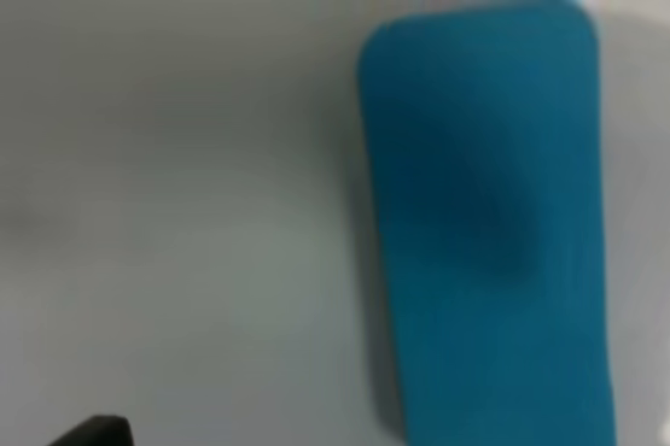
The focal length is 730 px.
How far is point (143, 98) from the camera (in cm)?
17.3
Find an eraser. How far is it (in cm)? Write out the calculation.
Pixel: (490, 247)
Edge pixels: (383, 266), (604, 238)
Apparent size = √((604 - 383)² + (266 - 238)²) = 223 px
True size ≈ 5.1 cm
Depth = focal length × true size / apparent size = 730 × 5.1 / 223 = 16.7 cm
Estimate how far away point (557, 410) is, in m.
0.178
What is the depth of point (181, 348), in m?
0.189
